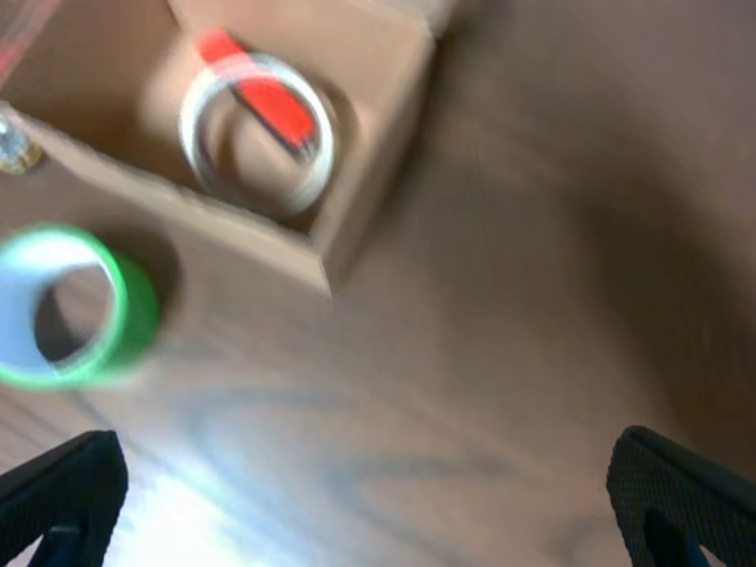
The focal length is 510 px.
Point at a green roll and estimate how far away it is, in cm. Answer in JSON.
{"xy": [51, 251], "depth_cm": 30.1}
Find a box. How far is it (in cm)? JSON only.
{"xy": [93, 63], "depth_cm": 31.1}
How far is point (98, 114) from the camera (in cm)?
33.2
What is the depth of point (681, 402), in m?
0.318
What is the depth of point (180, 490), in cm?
30.6
